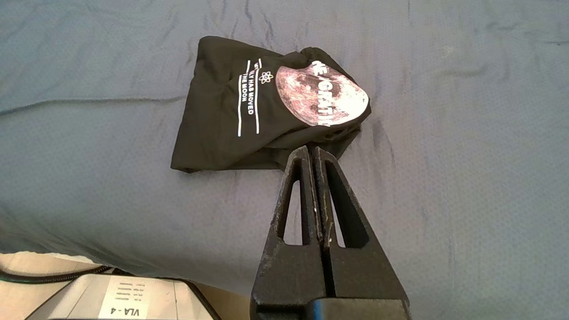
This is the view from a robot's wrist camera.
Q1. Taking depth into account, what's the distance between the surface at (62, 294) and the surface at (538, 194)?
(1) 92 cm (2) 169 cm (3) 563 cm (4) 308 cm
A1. 1

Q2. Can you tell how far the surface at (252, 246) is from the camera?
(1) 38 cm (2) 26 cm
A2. 1

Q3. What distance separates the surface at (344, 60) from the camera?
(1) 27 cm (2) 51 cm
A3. 2

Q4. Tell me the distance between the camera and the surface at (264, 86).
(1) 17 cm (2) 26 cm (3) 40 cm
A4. 3

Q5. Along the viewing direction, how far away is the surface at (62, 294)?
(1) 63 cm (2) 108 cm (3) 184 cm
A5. 1

